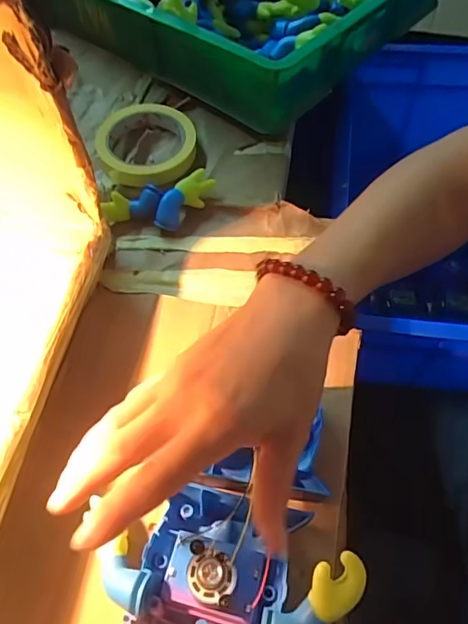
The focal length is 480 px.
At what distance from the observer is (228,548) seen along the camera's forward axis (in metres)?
0.280

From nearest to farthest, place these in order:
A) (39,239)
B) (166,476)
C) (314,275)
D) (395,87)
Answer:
(166,476), (314,275), (39,239), (395,87)

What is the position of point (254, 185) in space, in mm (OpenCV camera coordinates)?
(19, -124, 472)

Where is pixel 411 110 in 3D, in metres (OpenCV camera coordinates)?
(0.278, -0.315, 0.768)

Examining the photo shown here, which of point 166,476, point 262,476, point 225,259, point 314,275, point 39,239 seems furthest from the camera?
point 39,239

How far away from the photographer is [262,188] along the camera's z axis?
18.48 inches

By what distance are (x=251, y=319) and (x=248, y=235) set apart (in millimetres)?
223

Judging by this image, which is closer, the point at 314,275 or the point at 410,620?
the point at 314,275

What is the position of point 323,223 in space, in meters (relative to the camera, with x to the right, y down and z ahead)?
(0.082, -0.081, 0.447)

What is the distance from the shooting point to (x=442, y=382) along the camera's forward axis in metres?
0.536

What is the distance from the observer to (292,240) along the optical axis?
43.6cm

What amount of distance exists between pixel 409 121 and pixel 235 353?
2.315ft

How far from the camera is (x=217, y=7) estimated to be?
582 mm

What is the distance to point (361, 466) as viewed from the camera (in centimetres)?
52.6

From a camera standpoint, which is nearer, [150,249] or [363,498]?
[150,249]

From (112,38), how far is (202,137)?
0.237 meters

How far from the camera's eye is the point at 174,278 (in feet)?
1.390

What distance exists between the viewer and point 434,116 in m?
0.782

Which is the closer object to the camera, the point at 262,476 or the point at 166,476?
the point at 166,476

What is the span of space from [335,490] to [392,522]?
0.241 metres

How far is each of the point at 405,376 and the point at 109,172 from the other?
1.262 feet

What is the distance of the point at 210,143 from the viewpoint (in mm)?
509

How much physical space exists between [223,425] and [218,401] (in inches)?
0.42
